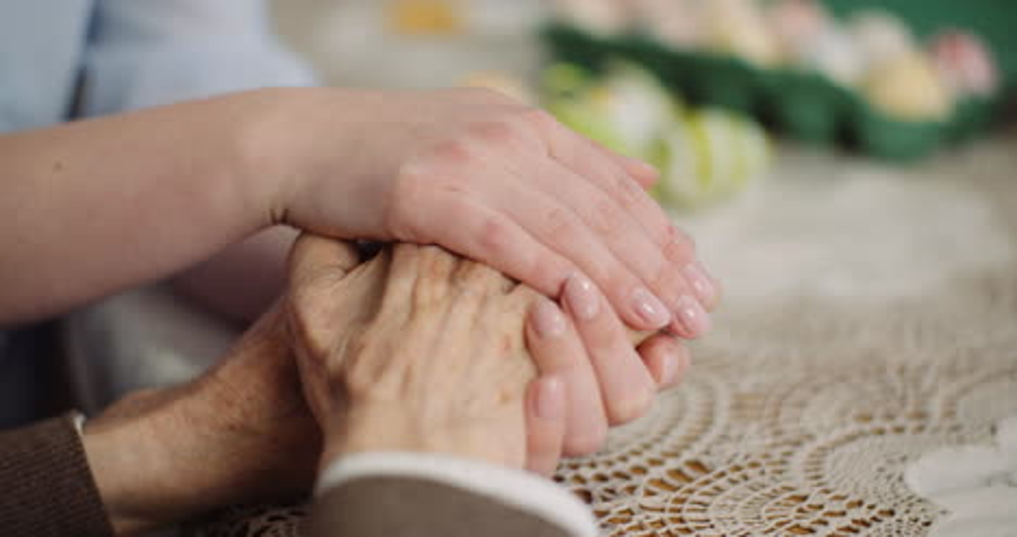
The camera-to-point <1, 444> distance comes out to 39 cm.
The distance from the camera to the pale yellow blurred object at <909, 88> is 74 cm.
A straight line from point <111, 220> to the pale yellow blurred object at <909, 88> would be 48 cm long.
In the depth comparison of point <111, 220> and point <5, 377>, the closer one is point <111, 220>.
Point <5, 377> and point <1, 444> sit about 15 cm from each other.
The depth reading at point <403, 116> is 40 cm.
